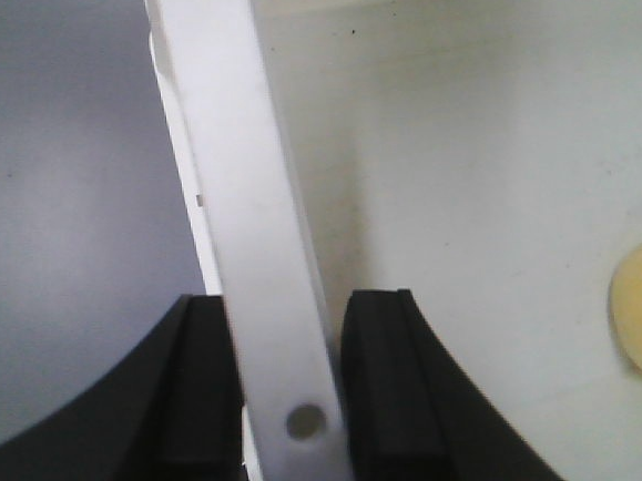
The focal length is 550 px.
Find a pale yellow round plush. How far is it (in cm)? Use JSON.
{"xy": [639, 331], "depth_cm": 30.2}
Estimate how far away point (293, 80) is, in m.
0.32
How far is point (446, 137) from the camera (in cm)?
32.2
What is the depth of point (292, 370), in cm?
8.3
